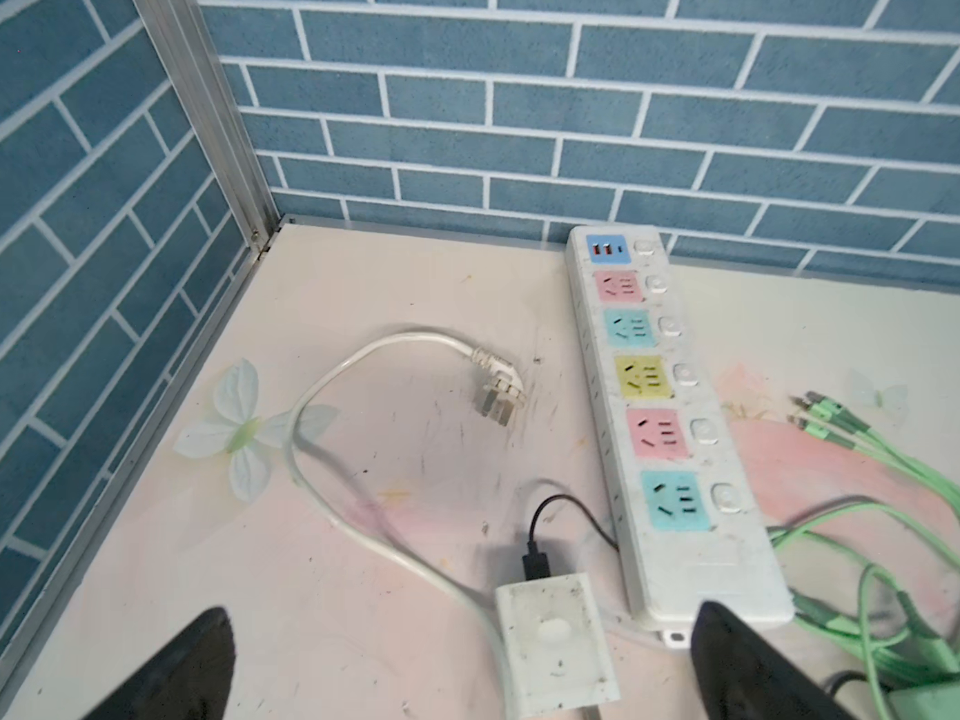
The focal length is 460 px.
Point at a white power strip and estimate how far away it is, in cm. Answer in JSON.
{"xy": [694, 546], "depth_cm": 26.9}
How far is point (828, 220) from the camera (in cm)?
41.7
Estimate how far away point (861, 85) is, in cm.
33.4
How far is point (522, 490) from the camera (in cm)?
32.3
